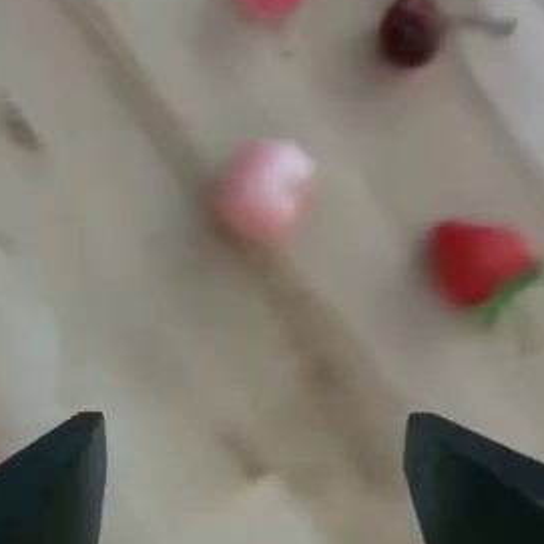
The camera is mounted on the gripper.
Q1. Using top-left origin pixel coordinates, which of the red strawberry @ (x=484, y=263) or the small dark berry @ (x=412, y=27) has the maximum vertical coordinate?
A1. The red strawberry

Q2. With the camera turning leftward, would whatever is at the centre of the current view leave the shot earlier or later than the small dark berry @ (x=412, y=27)?
A2. Later

